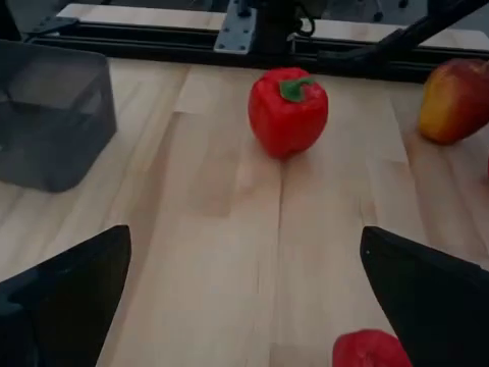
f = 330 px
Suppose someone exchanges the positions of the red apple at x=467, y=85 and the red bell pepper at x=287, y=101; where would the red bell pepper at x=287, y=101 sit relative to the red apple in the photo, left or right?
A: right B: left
A
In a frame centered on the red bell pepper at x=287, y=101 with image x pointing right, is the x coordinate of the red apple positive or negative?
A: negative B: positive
B
